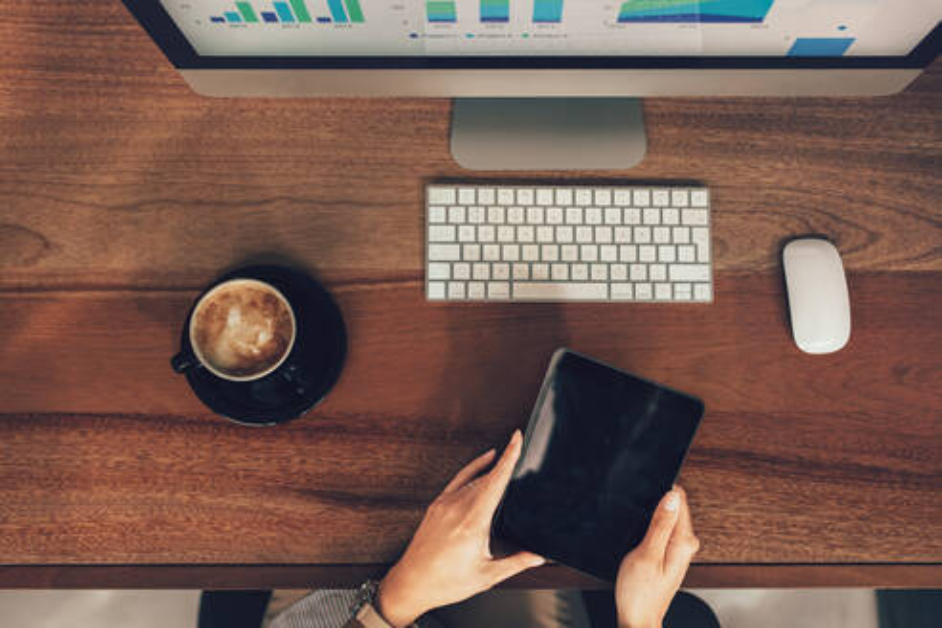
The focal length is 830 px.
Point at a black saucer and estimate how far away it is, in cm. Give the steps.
Position in the image: (297, 366)
Edge pixels: (234, 420), (328, 293)
Size in pixels = √((328 − 234)² + (420 − 293)²) = 158 px
Physical size ≈ 14.7 cm
Distance from the camera = focal length × physical size / size in pixels = 830 × 14.7 / 158 = 77.2 cm
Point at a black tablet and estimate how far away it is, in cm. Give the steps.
Position in the image: (594, 464)
Edge pixels: (548, 558), (638, 378)
Size in pixels = √((638 − 548)² + (558 − 378)²) = 201 px
Physical size ≈ 18.8 cm
Distance from the camera = focal length × physical size / size in pixels = 830 × 18.8 / 201 = 77.6 cm
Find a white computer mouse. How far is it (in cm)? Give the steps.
Position in the image: (816, 295)
Edge pixels: (807, 238), (826, 353)
Size in pixels = √((826 − 807)² + (353 − 238)²) = 117 px
Physical size ≈ 11.3 cm
Distance from the camera = focal length × physical size / size in pixels = 830 × 11.3 / 117 = 80.2 cm
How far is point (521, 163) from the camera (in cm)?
83.4
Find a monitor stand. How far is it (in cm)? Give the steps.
Position in the image: (548, 133)
Edge pixels: (452, 133), (644, 134)
Size in pixels = √((644 − 452)² + (134 − 133)²) = 192 px
Physical size ≈ 19.4 cm
Distance from the camera = focal length × physical size / size in pixels = 830 × 19.4 / 192 = 83.9 cm
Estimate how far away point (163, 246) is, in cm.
83.1
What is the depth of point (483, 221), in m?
0.817
